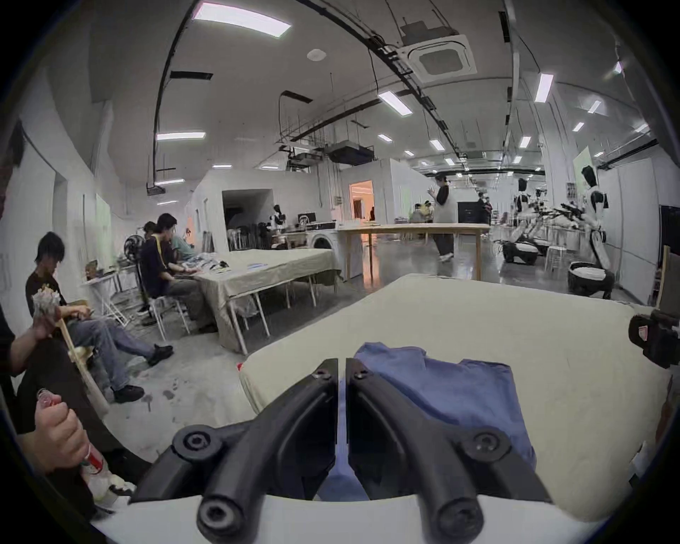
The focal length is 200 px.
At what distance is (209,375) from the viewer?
40.44 inches

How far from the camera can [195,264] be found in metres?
1.900

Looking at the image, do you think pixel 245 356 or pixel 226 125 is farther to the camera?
pixel 226 125

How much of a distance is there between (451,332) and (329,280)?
1.564 meters

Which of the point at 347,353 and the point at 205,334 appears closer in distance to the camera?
the point at 347,353

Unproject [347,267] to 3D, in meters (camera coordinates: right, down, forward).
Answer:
(0.095, -0.063, 2.649)

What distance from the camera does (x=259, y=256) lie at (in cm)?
204.9

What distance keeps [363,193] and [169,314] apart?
7471 millimetres

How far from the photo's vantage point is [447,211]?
3029 mm

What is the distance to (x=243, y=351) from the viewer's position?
1.242 metres

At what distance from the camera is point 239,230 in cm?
589.1

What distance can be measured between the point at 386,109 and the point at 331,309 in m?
7.314

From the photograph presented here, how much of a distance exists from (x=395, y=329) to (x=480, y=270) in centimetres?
149.5

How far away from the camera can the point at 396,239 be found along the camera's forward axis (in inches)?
275.79

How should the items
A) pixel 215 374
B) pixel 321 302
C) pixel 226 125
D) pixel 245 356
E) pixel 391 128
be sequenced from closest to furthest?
1. pixel 215 374
2. pixel 245 356
3. pixel 321 302
4. pixel 226 125
5. pixel 391 128

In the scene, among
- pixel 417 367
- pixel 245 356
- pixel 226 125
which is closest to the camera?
pixel 417 367

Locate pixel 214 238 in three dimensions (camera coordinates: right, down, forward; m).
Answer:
(-3.828, -1.041, 5.334)

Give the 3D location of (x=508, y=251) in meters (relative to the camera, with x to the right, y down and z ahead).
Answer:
(2.975, -0.372, 2.745)

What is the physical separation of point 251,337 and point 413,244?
559.8cm

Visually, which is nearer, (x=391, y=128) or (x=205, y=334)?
(x=205, y=334)

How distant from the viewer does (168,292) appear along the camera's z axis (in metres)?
1.389

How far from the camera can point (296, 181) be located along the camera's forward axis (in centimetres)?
700.0

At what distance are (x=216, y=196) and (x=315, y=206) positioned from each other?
12.312 ft
